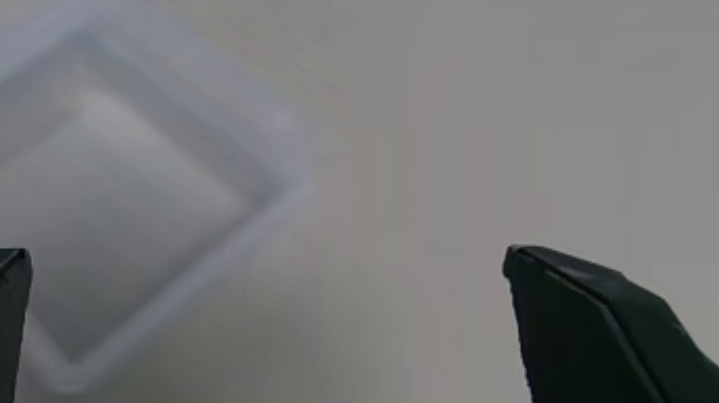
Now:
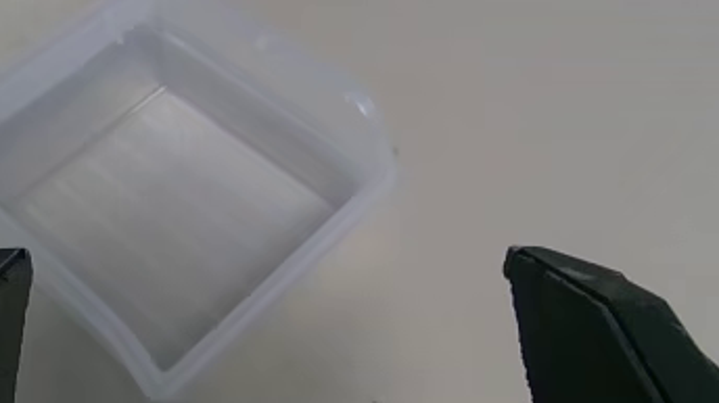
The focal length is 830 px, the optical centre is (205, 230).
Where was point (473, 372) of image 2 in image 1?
[370, 372]
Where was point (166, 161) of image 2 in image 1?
[99, 160]
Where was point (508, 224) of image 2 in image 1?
[418, 232]
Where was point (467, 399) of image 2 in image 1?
[361, 398]
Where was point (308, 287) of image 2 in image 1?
[223, 286]
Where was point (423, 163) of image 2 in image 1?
[343, 170]
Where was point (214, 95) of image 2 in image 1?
[150, 96]
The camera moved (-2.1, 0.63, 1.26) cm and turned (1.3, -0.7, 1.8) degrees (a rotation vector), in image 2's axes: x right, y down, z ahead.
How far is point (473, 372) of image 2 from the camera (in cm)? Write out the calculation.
Same point in image 1: (370, 372)
Lens distortion: small
With the camera's turn undone = (370, 372) rotated by (-1.3, 0.7, -1.8) degrees = (386, 386)
Shift in x = 386 - 473 = -87 px
Pixels from centre = 386 - 205 = 181 px
Depth = (focal length * move right - pixels from centre * move ahead) / shift = (830 * (-2.1) - 181 * 1.26) / (-87) = (-1743 - 228.06) / (-87) = -1971.06 / (-87) = 22.7 cm
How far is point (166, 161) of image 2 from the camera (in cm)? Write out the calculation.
Same point in image 1: (99, 160)
Lens distortion: small
With the camera's turn undone = (99, 160) rotated by (-1.3, 0.7, -1.8) degrees = (108, 182)
Shift in x = 108 - 166 = -58 px
Pixels from centre = 108 - 205 = -97 px
Depth = (focal length * move right - pixels from centre * move ahead) / shift = (830 * (-2.1) - (-97) * 1.26) / (-58) = (-1743 - (-122.22)) / (-58) = -1620.78 / (-58) = 27.9 cm
